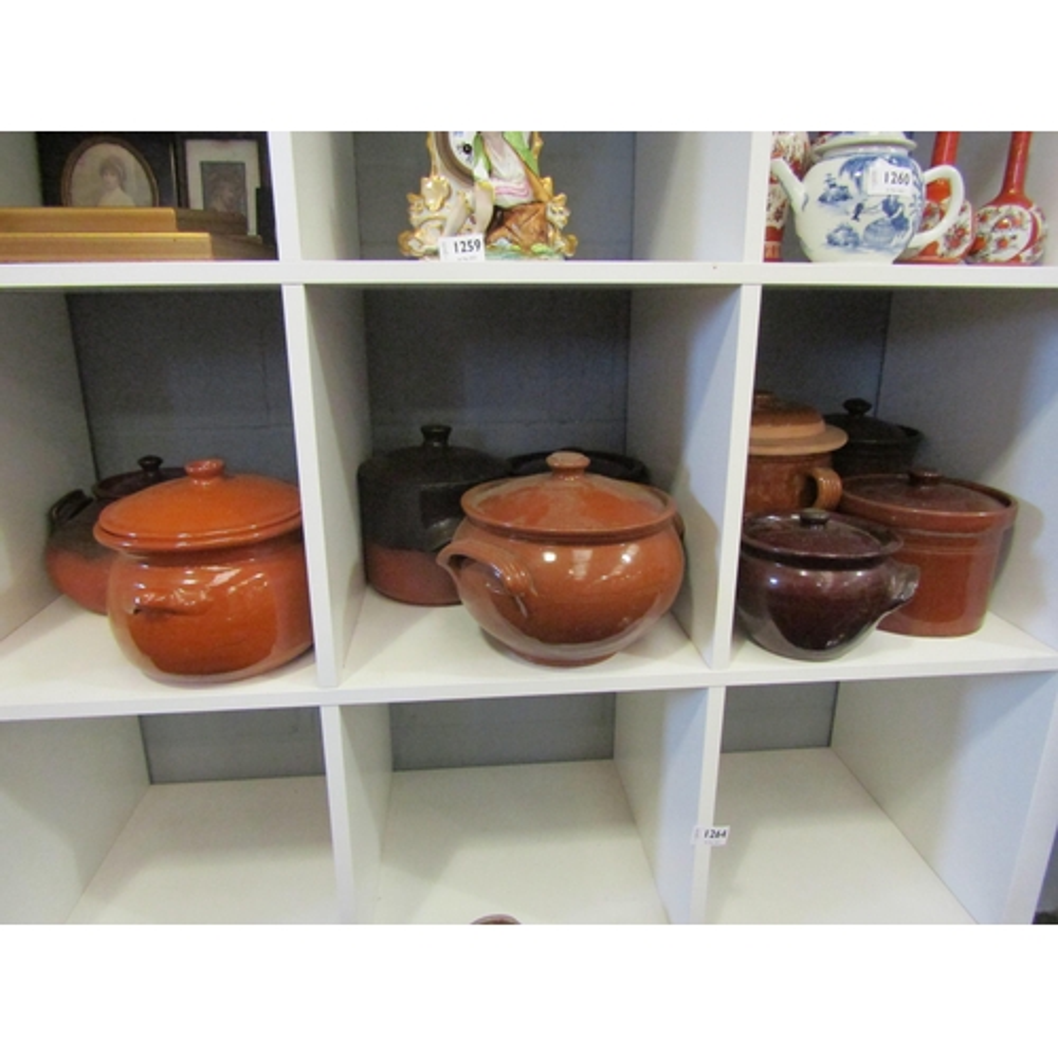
Of the two, the pot lid at pixel (570, 504) and the framed portrait photograph at pixel (106, 168), which one is farther back? Answer in JSON.
Answer: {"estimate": "framed portrait photograph"}
Of the two, the blue and white teapot and the point at (762, 779), which one is farther back? Answer in JSON.
Answer: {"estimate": "point at (762, 779)"}
Of the two, the point at (41, 400) and the glazed casserole pot at pixel (566, 561), which one is farther back? Answer in JSON.
Answer: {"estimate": "point at (41, 400)"}
